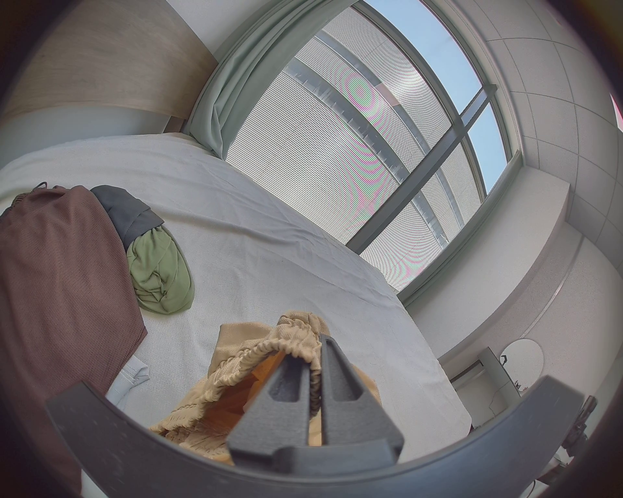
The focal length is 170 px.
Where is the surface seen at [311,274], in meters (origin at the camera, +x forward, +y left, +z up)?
(0.574, -0.003, -0.085)

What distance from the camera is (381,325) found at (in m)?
0.633

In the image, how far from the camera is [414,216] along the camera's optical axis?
4.635 feet

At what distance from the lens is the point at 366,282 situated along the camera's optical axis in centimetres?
94.8

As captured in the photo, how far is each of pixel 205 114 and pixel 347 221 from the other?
1275 mm

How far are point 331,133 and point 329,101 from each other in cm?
22.1

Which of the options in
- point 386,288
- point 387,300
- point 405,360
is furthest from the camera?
point 386,288

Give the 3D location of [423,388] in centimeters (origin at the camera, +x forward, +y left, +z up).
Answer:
(42.2, -40.5, -50.2)

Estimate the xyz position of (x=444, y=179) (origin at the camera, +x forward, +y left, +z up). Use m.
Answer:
(1.269, -1.273, 0.674)

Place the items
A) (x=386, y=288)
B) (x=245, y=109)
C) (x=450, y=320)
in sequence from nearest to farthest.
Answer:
1. (x=245, y=109)
2. (x=386, y=288)
3. (x=450, y=320)

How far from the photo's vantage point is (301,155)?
105.5cm

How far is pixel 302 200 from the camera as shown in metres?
1.241

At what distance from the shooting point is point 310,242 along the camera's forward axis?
2.698ft

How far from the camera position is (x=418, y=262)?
1739 mm

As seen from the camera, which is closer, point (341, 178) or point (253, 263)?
point (253, 263)

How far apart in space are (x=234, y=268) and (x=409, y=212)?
1.530 m

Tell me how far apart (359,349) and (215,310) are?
0.377m

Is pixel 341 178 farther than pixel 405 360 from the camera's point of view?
Yes

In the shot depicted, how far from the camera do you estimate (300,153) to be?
104.7 cm

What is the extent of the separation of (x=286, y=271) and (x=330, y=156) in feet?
3.221

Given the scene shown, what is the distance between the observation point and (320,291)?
1.714ft

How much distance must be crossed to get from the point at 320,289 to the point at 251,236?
271 mm

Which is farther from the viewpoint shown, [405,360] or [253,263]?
[405,360]
